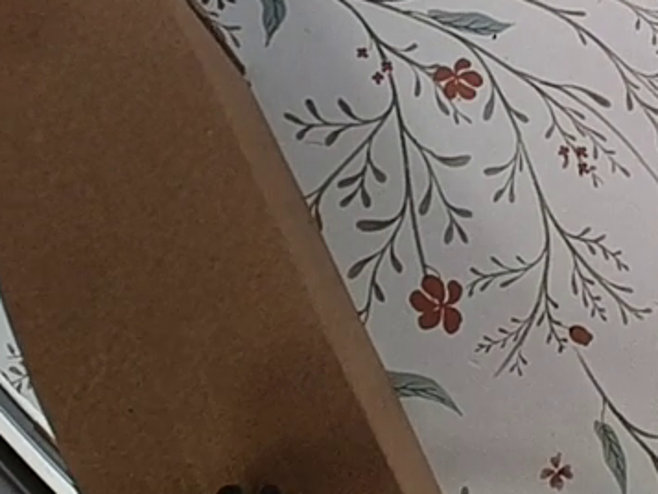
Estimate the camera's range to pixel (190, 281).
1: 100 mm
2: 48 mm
1

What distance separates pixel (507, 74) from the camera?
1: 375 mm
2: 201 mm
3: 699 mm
2

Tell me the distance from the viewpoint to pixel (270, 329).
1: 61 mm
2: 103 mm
2

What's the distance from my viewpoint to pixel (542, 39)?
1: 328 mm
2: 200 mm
2

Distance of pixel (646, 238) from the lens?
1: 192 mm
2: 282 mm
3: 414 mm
1

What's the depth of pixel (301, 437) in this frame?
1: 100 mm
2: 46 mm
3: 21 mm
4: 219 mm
1

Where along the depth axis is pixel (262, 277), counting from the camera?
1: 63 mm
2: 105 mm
2

